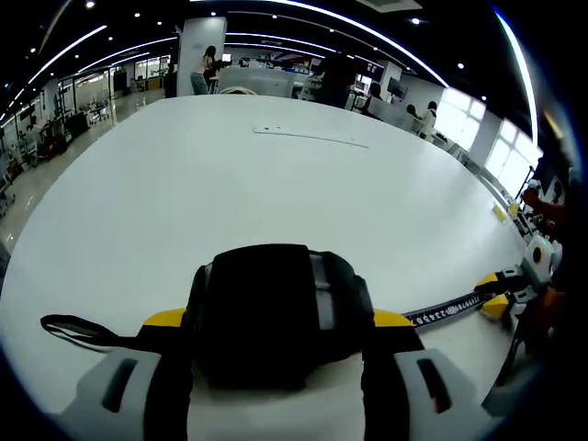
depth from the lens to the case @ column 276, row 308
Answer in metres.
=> Looks like 0.062 metres.
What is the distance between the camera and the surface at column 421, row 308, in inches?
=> Looks like 5.8 inches.
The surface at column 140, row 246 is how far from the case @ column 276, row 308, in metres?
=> That's roughly 0.155 metres.
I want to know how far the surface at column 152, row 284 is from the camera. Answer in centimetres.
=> 12.3 centimetres.
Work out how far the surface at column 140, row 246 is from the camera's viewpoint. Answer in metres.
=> It's roughly 0.142 metres from the lens.
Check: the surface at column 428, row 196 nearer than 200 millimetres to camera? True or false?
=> false
